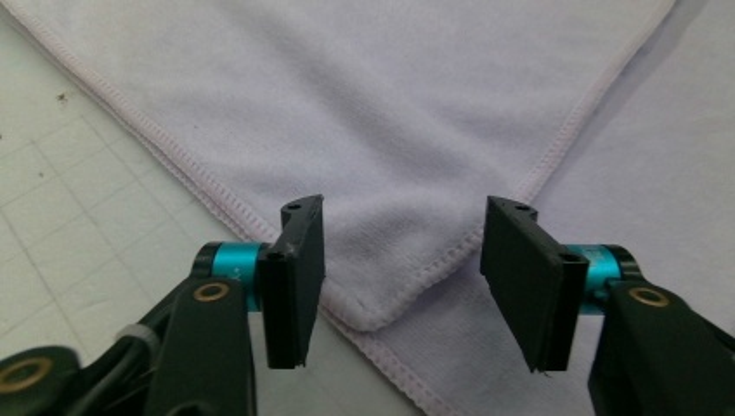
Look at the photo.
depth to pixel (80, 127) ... 15.3 centimeters
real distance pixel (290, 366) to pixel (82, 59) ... 18.8 centimeters
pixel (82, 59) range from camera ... 17.7 centimeters
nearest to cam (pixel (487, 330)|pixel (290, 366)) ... Pixel (290, 366)
